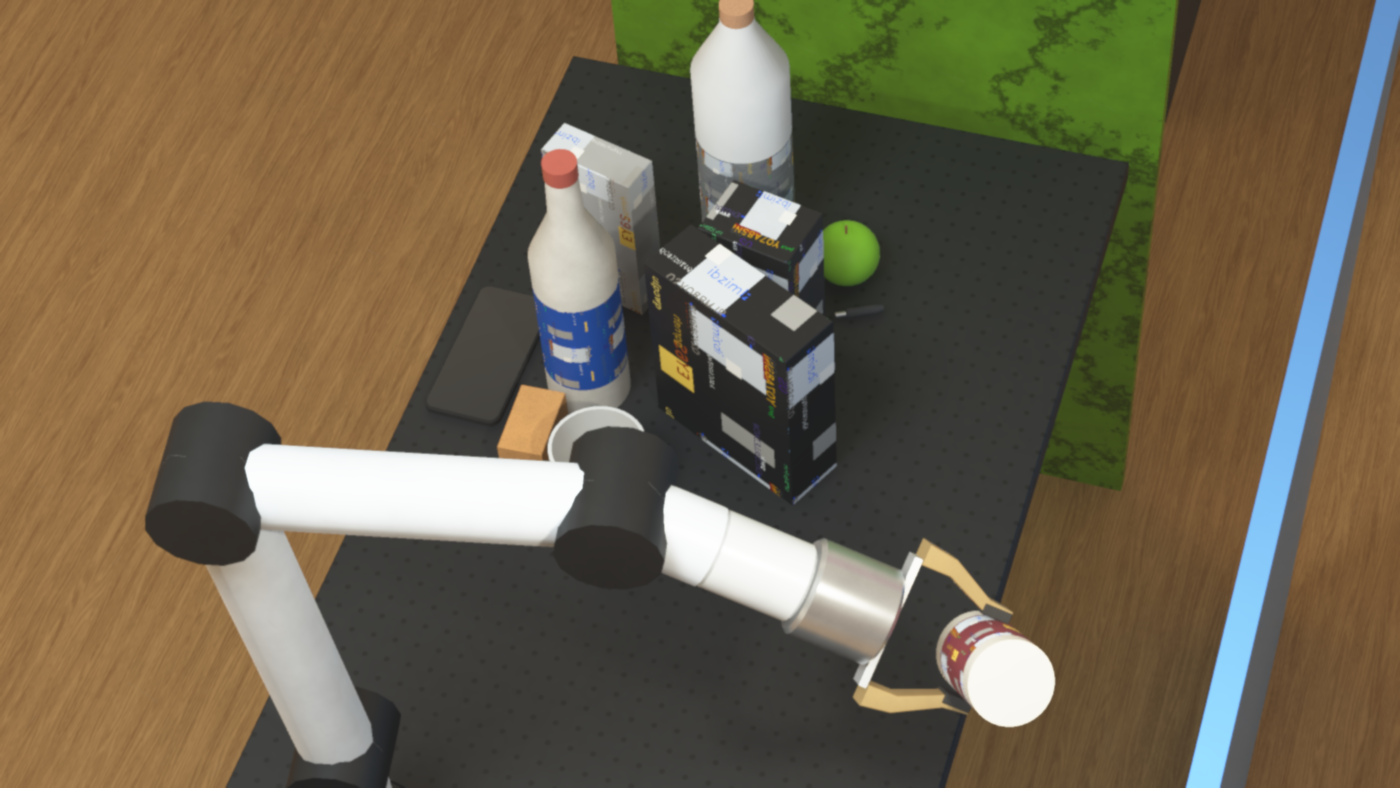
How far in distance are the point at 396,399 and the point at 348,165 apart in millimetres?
411

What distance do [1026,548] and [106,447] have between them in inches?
44.89

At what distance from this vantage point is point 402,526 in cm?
187.5

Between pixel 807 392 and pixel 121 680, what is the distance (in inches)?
47.87

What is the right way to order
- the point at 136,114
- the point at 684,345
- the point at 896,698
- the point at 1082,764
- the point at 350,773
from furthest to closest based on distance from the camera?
the point at 136,114
the point at 1082,764
the point at 684,345
the point at 350,773
the point at 896,698

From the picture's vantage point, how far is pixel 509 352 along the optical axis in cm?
258.7

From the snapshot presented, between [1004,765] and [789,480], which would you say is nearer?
[789,480]

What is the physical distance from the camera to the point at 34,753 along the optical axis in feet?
10.51

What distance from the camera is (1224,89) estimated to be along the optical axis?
3.74 meters

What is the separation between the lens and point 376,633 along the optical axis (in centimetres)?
241.3

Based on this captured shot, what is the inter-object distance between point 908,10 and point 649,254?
17.64 inches

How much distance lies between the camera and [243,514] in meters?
1.85

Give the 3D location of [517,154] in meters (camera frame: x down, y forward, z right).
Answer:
(-0.320, 3.739, -0.244)

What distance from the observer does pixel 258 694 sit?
10.614 feet

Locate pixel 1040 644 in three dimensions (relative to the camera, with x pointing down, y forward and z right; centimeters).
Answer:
(28.9, 322.1, 39.2)

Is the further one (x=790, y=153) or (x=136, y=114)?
(x=136, y=114)

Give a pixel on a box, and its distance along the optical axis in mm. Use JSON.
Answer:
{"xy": [743, 363], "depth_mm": 2370}

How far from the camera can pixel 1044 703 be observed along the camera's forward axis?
189.0 cm
